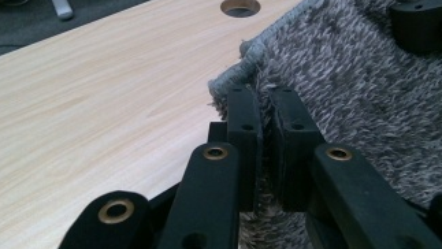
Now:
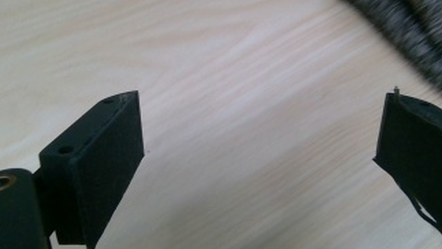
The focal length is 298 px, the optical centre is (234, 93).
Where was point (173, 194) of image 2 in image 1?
out of view
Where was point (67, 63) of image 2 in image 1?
out of view
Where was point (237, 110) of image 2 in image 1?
out of view
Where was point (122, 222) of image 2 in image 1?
out of view
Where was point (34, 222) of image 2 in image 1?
on the gripper
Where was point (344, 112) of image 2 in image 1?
out of view
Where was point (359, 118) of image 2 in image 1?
out of view
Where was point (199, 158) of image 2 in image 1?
out of view
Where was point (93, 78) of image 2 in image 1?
out of view
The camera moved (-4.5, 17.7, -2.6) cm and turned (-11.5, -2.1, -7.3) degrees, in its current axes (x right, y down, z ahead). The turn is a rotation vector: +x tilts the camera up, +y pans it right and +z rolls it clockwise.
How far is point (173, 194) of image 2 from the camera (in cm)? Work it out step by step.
Match in image 1: out of view, so can't triangulate
Depth ≈ 12.6 cm
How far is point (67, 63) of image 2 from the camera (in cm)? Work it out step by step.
Match in image 1: out of view, so can't triangulate
Depth ≈ 15.8 cm
